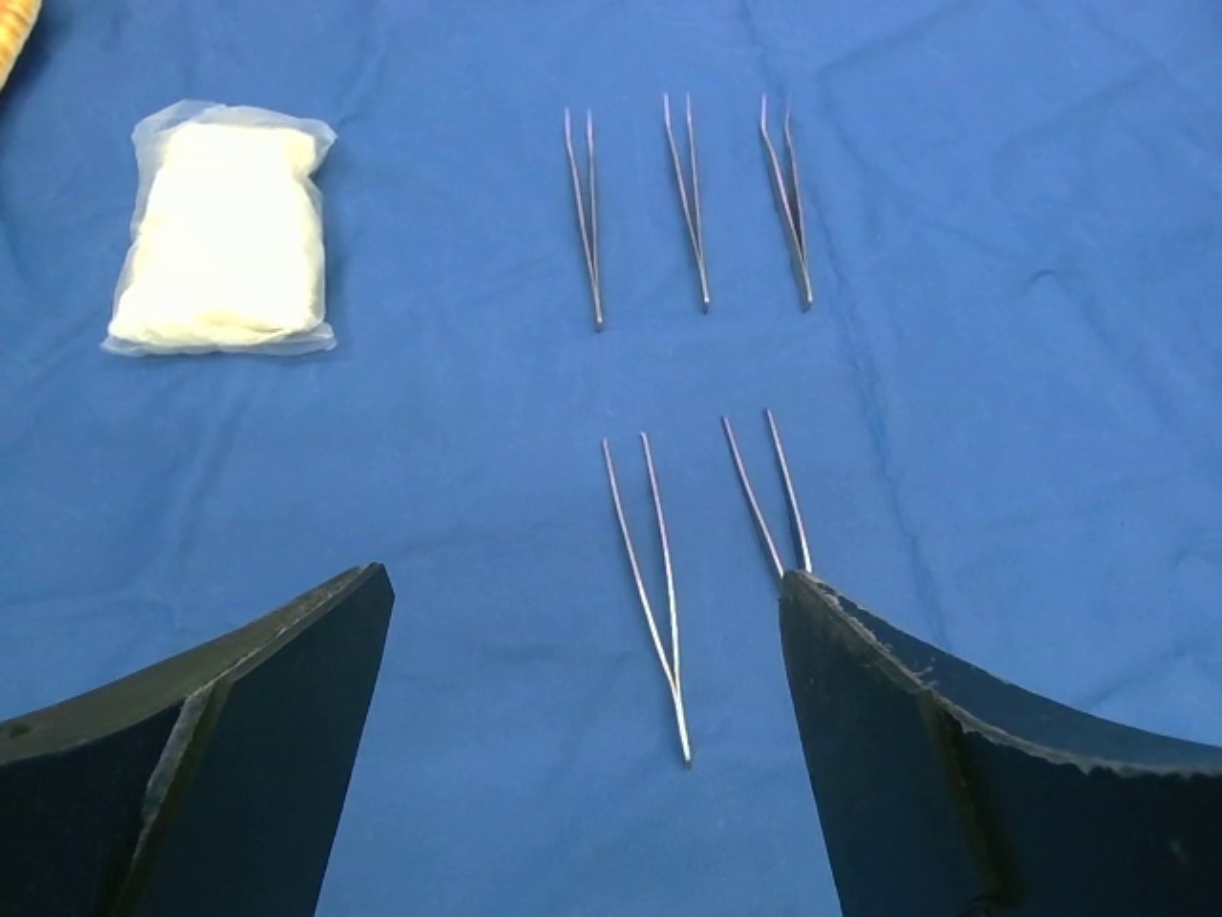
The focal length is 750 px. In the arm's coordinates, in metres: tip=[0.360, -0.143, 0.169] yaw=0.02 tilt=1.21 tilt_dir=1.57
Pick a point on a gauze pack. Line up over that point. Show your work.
Gauze pack: at (222, 272)
Going straight down, the gripper lands at: (577, 665)
Gap right in the image ≈ -0.149 m
Gap up in the image ≈ 0.153 m
Image right, in the arm's axes = (cos(yaw), sin(yaw)) = (cos(0.02), sin(0.02)) = (1.000, 0.020)
Image up, in the arm's axes = (-sin(yaw), cos(yaw)) = (-0.020, 1.000)
Move = gap right × image right + gap up × image up = -0.149 × (1.000, 0.020) + 0.153 × (-0.020, 1.000) = (-0.152, 0.150) m
Goal = tip + move = (0.360, -0.143) + (-0.152, 0.150) = (0.208, 0.007) m
Length of the move = √((-0.152)² + 0.150²) = 0.214 m
Lined up before the move (within 0.02 m)? 0.214 ≥ 0.02, so no
